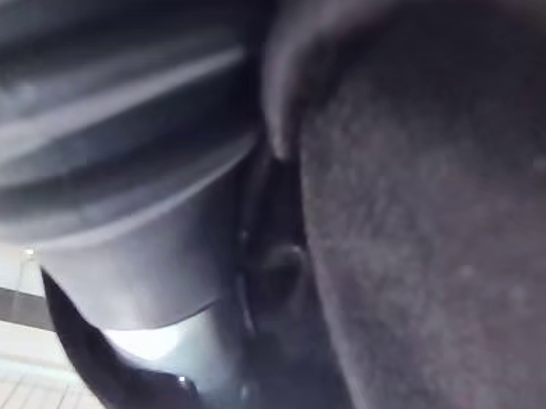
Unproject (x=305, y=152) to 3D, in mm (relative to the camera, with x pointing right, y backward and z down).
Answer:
(5, -65, -8)

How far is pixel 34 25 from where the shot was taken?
0.051 meters

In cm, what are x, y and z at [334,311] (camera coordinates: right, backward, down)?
(1.0, -6.6, 1.7)

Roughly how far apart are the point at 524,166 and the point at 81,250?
0.197 ft

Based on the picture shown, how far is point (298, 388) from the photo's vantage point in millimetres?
114

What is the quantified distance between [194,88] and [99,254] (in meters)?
0.030

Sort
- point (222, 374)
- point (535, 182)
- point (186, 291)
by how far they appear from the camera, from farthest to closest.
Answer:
point (222, 374)
point (186, 291)
point (535, 182)

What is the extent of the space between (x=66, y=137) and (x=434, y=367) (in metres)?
0.057

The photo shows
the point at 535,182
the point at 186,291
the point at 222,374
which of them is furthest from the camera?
the point at 222,374

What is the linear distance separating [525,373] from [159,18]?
0.058 meters

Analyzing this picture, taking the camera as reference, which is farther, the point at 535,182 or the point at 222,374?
the point at 222,374

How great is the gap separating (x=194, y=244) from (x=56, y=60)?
3.3 cm

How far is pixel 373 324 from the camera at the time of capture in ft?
0.196

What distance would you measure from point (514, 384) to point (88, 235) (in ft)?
0.190

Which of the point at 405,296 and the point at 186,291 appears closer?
the point at 405,296

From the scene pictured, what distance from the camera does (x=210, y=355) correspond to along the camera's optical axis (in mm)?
93

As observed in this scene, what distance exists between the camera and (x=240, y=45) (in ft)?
0.196

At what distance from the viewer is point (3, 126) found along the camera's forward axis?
2.15 inches

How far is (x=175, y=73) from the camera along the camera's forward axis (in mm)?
57

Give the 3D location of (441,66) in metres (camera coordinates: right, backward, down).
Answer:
(0.018, -0.048, -0.014)

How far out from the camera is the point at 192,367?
9.4 centimetres

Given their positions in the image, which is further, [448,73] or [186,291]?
[186,291]

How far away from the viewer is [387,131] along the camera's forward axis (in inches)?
2.07
